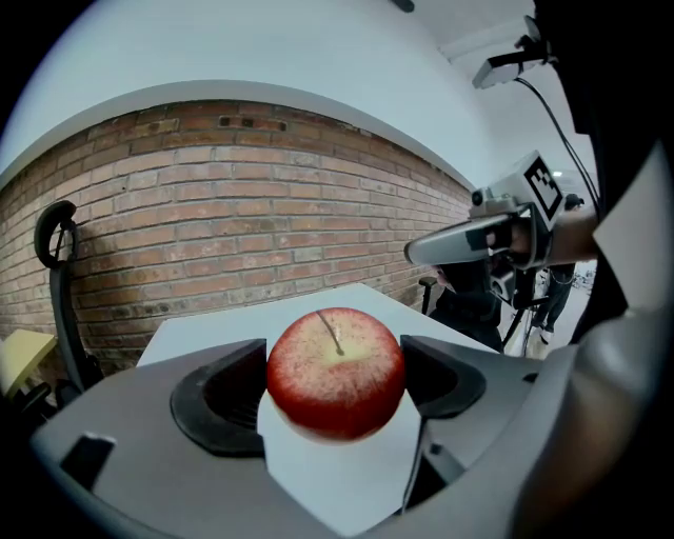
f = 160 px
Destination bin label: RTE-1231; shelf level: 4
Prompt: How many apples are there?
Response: One

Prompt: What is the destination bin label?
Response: RTE-1231

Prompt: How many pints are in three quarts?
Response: There are six pints in three quarts.

Prompt: Check: the spot at (230, 325) nearer than 0.73 m to camera? Answer yes or no.
Response: yes

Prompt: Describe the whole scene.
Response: A gripper holds a red apple between its two jaws above a white table. Behind the table is a brick wall with a white surface above it. On the right, another gripper-like device with a black-and-white square marker is visible, with a person in dark clothing further back.

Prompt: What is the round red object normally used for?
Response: Eating

Prompt: What's the distance from my viewpoint to the brick wall at (210, 210)?
Response: The camera is 0.372 m from the brick wall at (210, 210).

Prompt: From the spot at (462, 187), how far is the brick wall at (210, 210)?
Response: About 1.864 m apart.

Prompt: The spot at (462, 187) and the spot at (289, 366): which is further from the camera?
Response: the spot at (462, 187)

